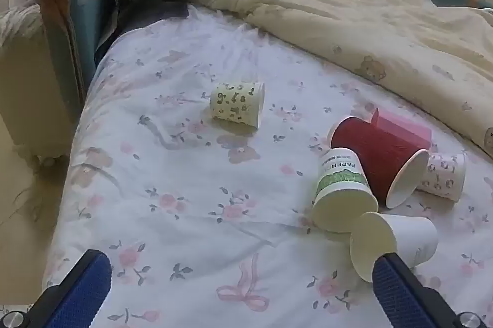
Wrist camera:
Query: If the camera fired its flash, would the plain white cup at (x=397, y=243) catch less of that light than the yellow-green patterned cup at (x=238, y=102)?
Result: no
Query: Counting sideways only, which of the pink-patterned cup at (x=445, y=172) or the yellow-green patterned cup at (x=238, y=102) sits farther from the left side of the frame?
Result: the pink-patterned cup
Query: Someone faces the lens and wants the yellow-green patterned cup at (x=238, y=102). Starting from the green-printed cup at (x=342, y=189), which way should they reach, their left or right?
Result: right
Query: If the plain white cup at (x=397, y=243) were slid sideways to the nearer side edge of the photo, which edge would it reach, left or right?
Result: right
Query: Which of the pink-patterned cup at (x=445, y=172) or the green-printed cup at (x=342, y=189) does not have the other one to its left, from the camera's view?
Result: the green-printed cup
Query: Looking from the bottom of the picture upward, is the plain white cup at (x=397, y=243) seen later than the green-printed cup at (x=342, y=189)?
Result: no
